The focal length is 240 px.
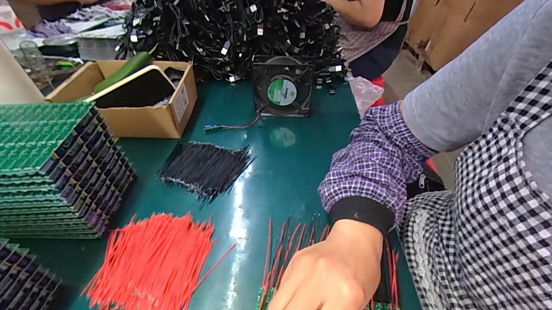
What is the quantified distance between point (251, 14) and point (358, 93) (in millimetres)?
507

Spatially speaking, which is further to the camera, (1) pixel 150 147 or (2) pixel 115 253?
(1) pixel 150 147

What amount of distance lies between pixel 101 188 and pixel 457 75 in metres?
0.47

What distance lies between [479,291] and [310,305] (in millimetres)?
183

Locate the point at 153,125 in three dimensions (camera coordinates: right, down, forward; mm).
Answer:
(-231, -55, 451)

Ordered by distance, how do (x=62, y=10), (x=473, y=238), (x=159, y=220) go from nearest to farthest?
1. (x=473, y=238)
2. (x=159, y=220)
3. (x=62, y=10)

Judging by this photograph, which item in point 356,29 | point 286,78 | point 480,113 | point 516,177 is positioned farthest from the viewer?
point 356,29

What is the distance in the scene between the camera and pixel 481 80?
24.4 cm

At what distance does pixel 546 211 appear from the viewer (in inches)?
6.75

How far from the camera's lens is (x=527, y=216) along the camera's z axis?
18.1 centimetres

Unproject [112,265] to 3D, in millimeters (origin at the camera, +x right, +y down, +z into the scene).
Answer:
(-204, 138, 298)

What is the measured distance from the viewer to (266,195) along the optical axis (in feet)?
1.24

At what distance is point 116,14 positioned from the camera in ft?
3.46

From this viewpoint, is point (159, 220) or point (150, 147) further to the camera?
point (150, 147)

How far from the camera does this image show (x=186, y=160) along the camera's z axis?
1.377 feet

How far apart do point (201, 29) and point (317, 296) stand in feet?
1.96

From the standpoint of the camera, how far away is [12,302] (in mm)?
235

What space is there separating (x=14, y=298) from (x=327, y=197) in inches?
13.64

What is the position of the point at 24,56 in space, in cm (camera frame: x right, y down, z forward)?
(-56.1, -22.1, 53.3)

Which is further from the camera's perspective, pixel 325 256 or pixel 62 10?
pixel 62 10

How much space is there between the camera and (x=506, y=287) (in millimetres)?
212

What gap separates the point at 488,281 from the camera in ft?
0.75

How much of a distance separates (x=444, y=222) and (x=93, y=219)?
1.549 ft
